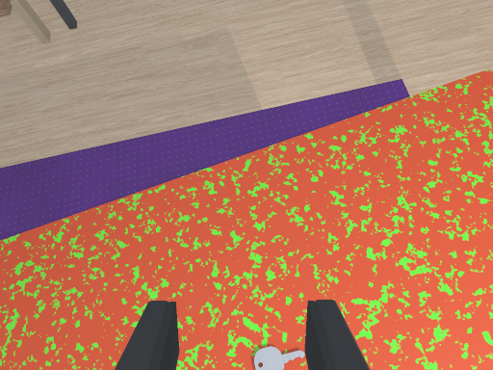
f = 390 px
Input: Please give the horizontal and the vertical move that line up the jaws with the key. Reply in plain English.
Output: 2.8 cm to the right and 18.7 cm down, then it's aligned.
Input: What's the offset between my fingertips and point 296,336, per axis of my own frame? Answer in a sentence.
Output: Move the gripper 4.7 cm to the right, 17.5 cm down and 19.9 cm forward.
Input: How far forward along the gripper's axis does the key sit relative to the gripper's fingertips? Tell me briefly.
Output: Close to 18.6 cm.
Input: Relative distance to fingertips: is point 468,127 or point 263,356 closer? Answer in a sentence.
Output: Point 263,356 sits closer.
